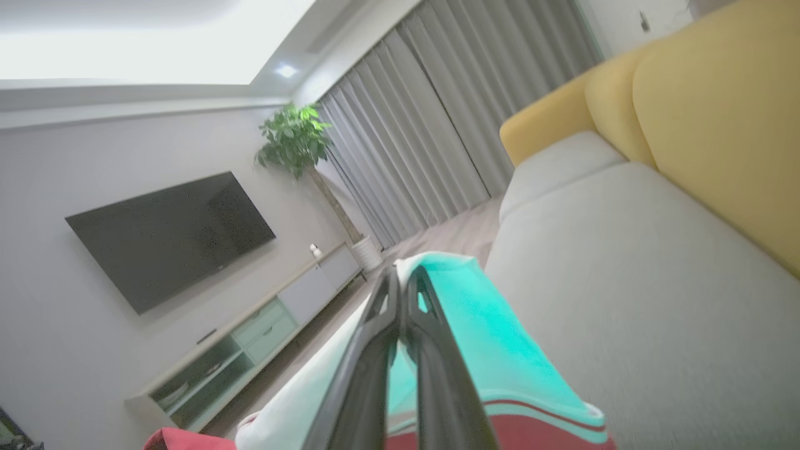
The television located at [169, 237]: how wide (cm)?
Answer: I'd say 74.1 cm.
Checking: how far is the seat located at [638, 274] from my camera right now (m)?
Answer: 0.545 m from the camera.
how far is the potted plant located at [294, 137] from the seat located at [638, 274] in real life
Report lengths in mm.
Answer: Estimated: 3336 mm.
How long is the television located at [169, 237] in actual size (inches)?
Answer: Around 48.3 in long.
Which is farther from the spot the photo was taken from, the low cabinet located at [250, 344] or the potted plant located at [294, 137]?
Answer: My answer is the potted plant.
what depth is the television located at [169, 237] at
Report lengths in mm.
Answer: The depth is 2202 mm.
